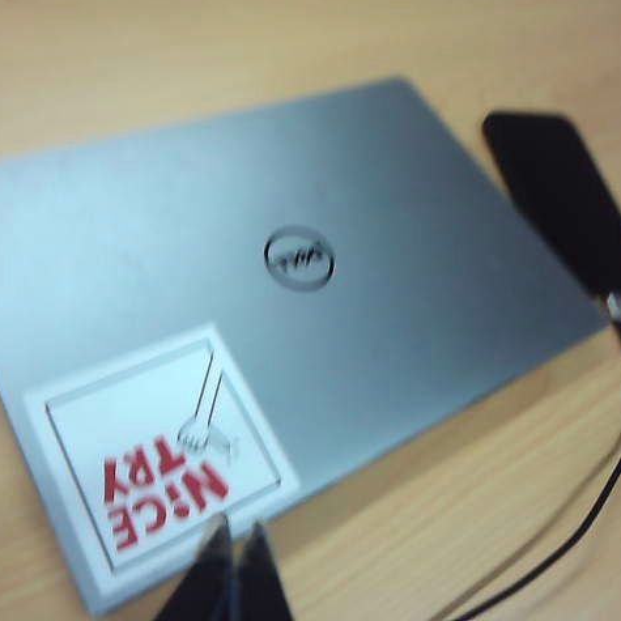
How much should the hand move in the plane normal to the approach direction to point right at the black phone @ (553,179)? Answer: right 0.193 m and down 0.049 m
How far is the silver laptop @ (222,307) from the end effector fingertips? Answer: 0.211 m
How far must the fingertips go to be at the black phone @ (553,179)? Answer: 0.413 m
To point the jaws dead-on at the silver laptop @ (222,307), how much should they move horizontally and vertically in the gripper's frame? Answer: left 0.030 m and down 0.066 m
